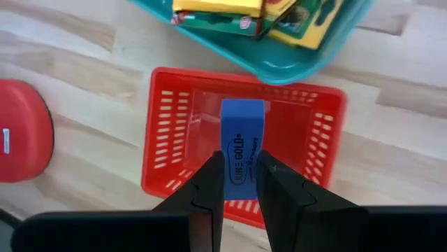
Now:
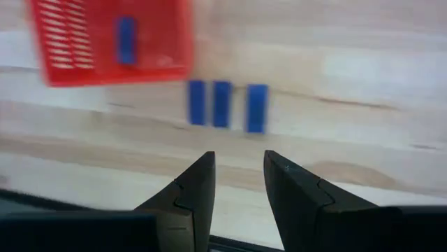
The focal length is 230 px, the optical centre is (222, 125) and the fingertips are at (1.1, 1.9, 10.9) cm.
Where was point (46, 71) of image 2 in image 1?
[144, 174]
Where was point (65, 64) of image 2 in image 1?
[161, 164]
